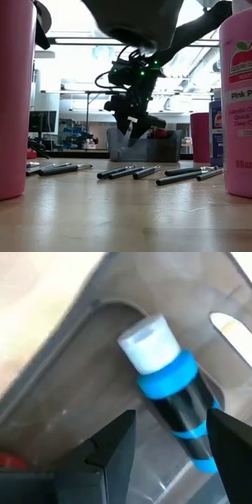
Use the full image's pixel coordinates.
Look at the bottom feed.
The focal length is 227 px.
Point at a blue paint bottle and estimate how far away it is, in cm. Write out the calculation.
Position in the image: (166, 381)
Opposite edges: (155, 408), (203, 382)
Size in pixels = sqrt((203 - 155)^2 + (408 - 382)^2) = 55 px
Physical size: about 3.0 cm
Depth = focal length * physical size / size in pixels = 227 * 3.0 / 55 = 12.4 cm
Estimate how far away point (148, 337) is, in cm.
11.1
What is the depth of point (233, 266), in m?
0.152
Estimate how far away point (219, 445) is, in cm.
8.9
